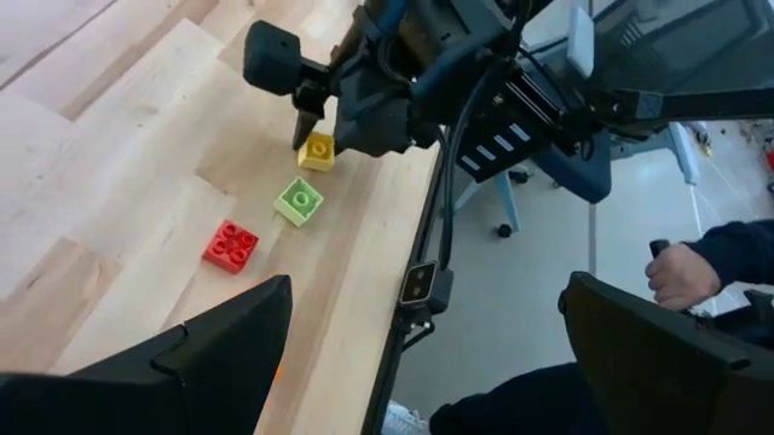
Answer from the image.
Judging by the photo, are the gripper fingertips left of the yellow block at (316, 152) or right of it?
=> right
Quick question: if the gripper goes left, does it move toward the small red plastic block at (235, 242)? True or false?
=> true
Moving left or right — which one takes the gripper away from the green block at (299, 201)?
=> right
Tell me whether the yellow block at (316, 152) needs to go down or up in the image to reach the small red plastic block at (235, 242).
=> down
